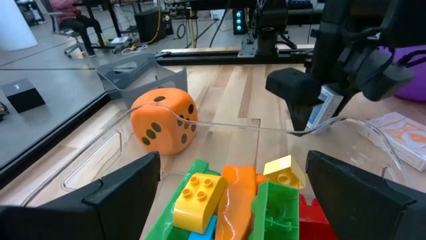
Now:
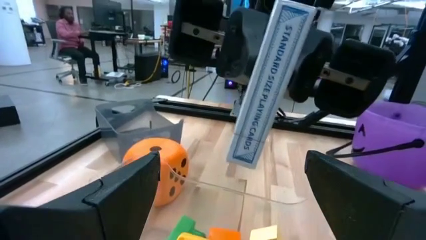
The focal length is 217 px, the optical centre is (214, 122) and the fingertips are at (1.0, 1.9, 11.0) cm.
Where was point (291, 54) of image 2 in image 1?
out of view
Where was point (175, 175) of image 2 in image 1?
[183, 121]
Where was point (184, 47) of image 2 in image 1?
out of view
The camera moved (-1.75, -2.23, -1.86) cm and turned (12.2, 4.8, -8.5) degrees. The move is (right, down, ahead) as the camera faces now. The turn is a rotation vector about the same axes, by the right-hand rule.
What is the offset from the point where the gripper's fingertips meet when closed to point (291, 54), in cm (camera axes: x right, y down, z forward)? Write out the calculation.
In image 1: out of view, so can't triangulate
Depth by eye ≈ 10.8 cm
Right of the camera = (x - centre x) × depth / focal length = (291 - 214) × 10.8 / 217 = 3.8 cm
Down from the camera = (y - centre y) × depth / focal length = (54 - 122) × 10.8 / 217 = -3.4 cm
Offset = (right, down, depth) - fingertips = (3.8, -3.4, 10.8) - (1.0, 1.9, 11.0) = (2.8, -5.3, -0.2) cm
If I closed now, would that point be between the fingertips? no
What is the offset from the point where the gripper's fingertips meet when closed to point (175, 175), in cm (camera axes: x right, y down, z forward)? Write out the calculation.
In image 1: (183, 121)
Lens distortion: small
With the camera's turn undone = (183, 121) rotated by (-12.2, -4.8, 8.5) degrees = (160, 162)
Shift in x = 160 - 175 = -15 px
Pixels from centre = 160 - 214 = -54 px
Depth = (focal length × move right - pixels from centre × move ahead) / shift = (217 × (-1.75) - (-54) × (-1.86)) / (-15) = (-379.75 - 100.44) / (-15) = -480.19 / (-15) = 32.0 cm
Right of the camera = (x - centre x) × depth / focal length = (175 - 214) × 32.0 / 217 = -5.8 cm
Down from the camera = (y - centre y) × depth / focal length = (175 - 122) × 32.0 / 217 = 7.8 cm
Offset = (right, down, depth) - fingertips = (-5.8, 7.8, 32.0) - (1.0, 1.9, 11.0) = (-6.8, 5.9, 21.0) cm
If I closed now, would that point be between the fingertips? no
